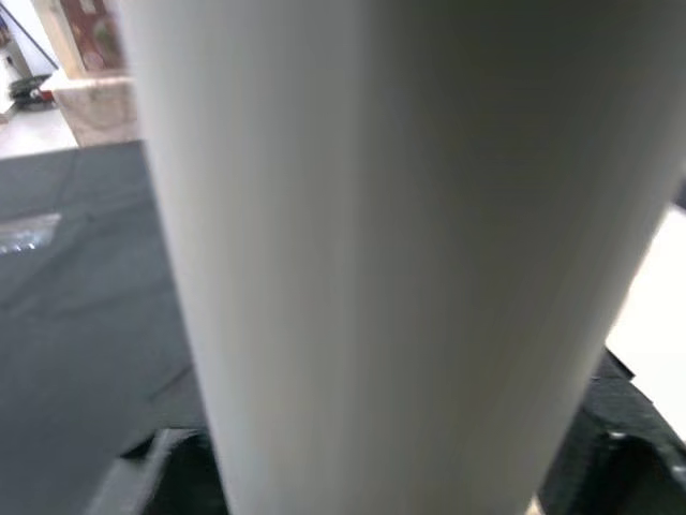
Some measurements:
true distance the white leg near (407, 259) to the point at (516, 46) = 0.8 inches.
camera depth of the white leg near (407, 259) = 1.8 inches.
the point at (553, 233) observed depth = 1.7 inches.
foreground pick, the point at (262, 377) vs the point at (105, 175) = The point at (262, 377).
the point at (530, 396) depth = 2.2 inches.
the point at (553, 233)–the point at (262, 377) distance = 1.6 inches.
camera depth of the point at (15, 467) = 9.5 inches.
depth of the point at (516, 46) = 1.5 inches.
